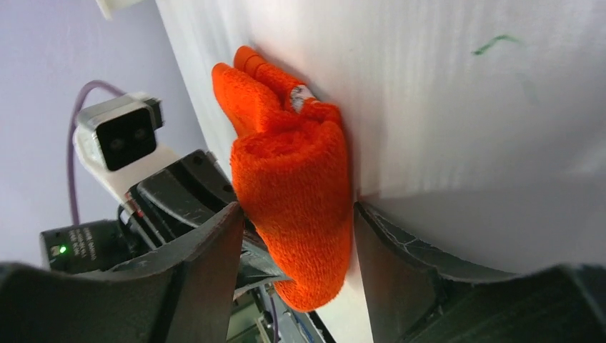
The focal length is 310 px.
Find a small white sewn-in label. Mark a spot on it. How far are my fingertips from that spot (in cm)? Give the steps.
Where the fingertips would meet: at (298, 207), depth ≈ 15.0 cm
Small white sewn-in label: at (301, 94), depth ≈ 14.5 cm
Ahead = object depth − fingertip depth = 14.5 − 15.0 = -0.5 cm
Right of the fingertips ≈ 0.2 cm
Down from the fingertips ≈ -5.3 cm
Distance = √(ahead² + right² + down²) = √((-0.5)² + 0.2² + (-5.3)²) = 5.3 cm
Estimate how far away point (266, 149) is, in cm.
13.5
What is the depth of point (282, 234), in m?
0.143
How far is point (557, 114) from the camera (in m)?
0.061
